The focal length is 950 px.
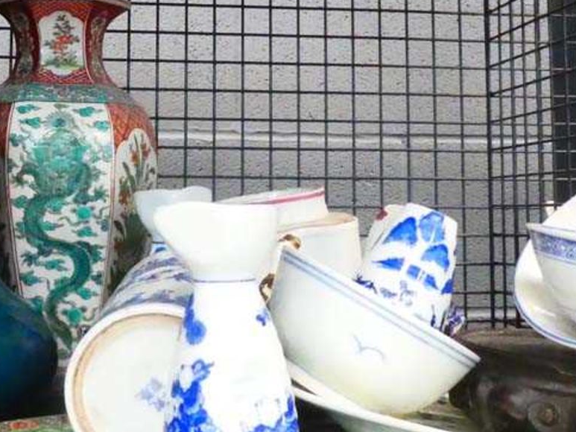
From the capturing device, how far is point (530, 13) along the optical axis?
104 centimetres

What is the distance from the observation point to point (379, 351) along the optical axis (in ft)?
1.77

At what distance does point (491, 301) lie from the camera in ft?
3.53

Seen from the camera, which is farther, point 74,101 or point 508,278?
point 508,278

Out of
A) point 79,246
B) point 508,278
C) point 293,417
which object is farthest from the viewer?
point 508,278

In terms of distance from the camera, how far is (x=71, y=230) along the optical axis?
2.70ft

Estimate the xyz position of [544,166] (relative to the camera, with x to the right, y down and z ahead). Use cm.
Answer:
(27, -6, 105)

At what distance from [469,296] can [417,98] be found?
28 cm

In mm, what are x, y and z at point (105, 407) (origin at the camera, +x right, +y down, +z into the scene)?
(-109, 113, 574)

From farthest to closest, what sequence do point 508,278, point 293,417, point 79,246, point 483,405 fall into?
point 508,278 > point 79,246 > point 483,405 > point 293,417

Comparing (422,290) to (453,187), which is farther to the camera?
(453,187)

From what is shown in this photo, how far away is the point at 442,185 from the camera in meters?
1.17

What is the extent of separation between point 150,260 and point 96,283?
16 centimetres

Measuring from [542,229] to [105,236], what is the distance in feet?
1.28

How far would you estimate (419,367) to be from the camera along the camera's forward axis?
545mm

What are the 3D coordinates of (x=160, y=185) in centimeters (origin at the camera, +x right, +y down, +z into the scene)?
(-14, -3, 105)

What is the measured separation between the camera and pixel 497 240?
3.81 ft

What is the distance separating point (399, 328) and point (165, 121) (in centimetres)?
63

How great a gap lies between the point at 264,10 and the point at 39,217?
21.0 inches

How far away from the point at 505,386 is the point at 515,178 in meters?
0.50

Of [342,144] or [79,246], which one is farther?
[342,144]

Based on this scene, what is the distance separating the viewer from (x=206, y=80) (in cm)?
123

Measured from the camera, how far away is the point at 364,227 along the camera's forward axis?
1.15m
